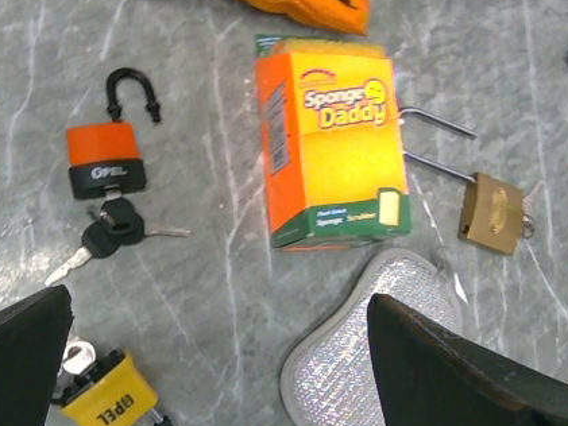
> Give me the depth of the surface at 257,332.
Looks like 355 mm.
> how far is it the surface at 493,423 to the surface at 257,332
Looks like 286 mm.
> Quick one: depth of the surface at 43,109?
About 330 mm.
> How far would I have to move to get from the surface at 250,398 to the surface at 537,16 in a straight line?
My estimate is 424 mm.
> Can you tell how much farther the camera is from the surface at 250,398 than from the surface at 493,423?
Roughly 268 mm farther from the camera.
